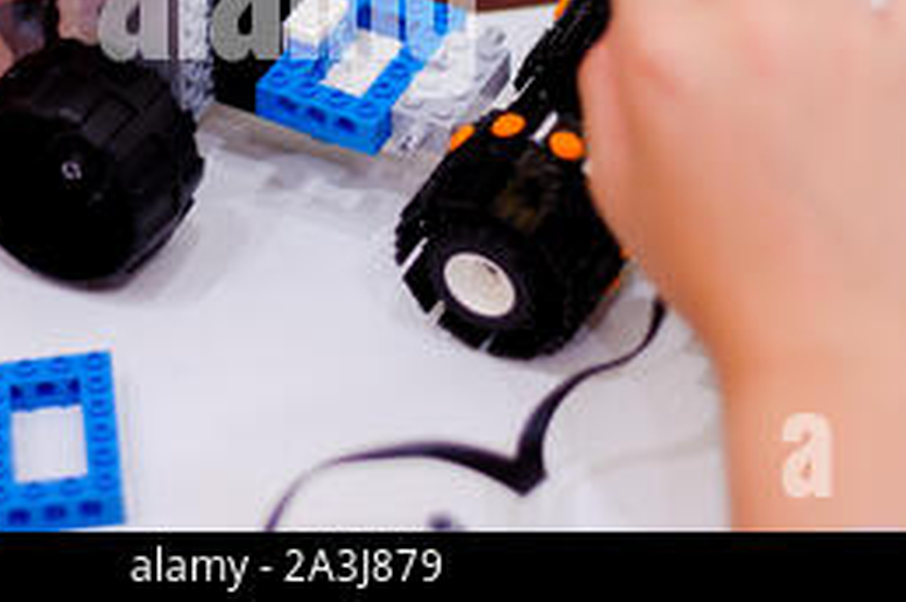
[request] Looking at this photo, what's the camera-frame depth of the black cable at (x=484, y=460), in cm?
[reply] 62.7cm
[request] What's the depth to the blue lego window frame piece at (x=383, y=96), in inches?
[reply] 26.5in
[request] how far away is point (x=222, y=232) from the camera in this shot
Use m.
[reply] 0.682m
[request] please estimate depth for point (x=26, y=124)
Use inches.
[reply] 25.4in
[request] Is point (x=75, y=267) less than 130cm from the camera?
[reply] yes
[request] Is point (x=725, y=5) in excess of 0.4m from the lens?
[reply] yes
